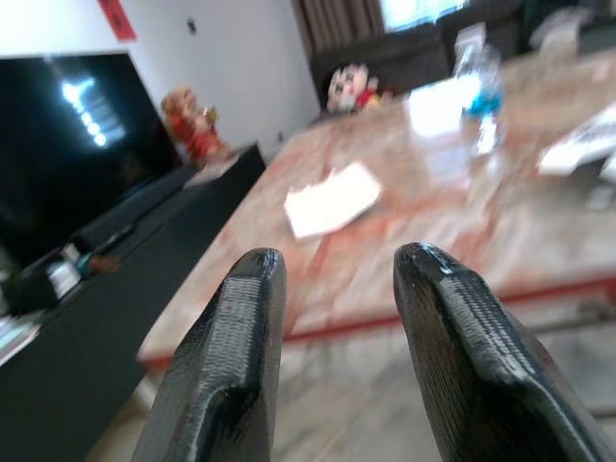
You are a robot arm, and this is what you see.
depth to pixel (198, 295): 42.7 centimetres.
further back: pixel (473, 255) or pixel (166, 328): Pixel (166, 328).
distance camera to pixel (303, 274): 38.5 centimetres.
estimated 3D distance, pixel (325, 328) to pixel (198, 295): 17.9 centimetres.
pixel (166, 328) / pixel (303, 274) distance: 14.6 centimetres.
pixel (337, 274) observed depth: 36.4 centimetres.
